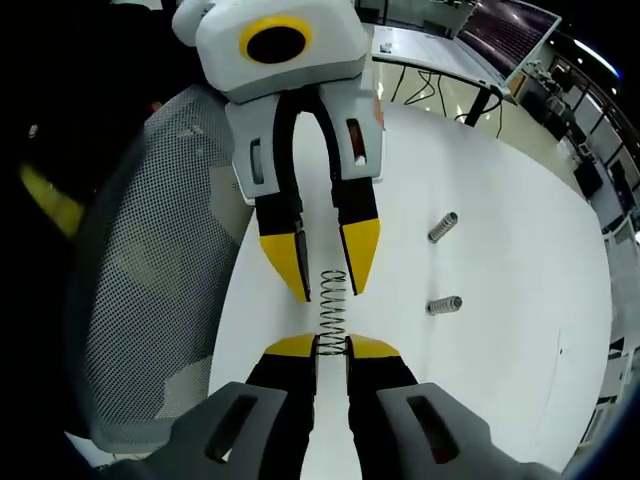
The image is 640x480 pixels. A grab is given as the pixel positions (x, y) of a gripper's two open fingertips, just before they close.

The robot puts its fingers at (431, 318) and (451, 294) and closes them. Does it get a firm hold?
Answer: Yes

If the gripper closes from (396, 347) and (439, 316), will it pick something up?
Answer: No

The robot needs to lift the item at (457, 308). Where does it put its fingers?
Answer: [[421, 298], [461, 313]]

